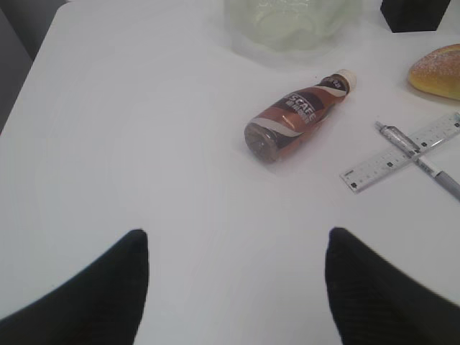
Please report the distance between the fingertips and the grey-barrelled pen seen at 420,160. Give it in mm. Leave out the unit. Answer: 364
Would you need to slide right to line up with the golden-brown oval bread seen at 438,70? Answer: Yes.
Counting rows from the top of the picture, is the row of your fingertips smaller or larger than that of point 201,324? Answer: Smaller.
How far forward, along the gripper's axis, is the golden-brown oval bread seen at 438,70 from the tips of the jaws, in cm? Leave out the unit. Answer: 35.6
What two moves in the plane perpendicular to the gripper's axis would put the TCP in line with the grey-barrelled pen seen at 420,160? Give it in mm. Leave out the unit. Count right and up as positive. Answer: [215, -75]
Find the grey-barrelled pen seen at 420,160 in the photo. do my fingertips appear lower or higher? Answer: Lower.
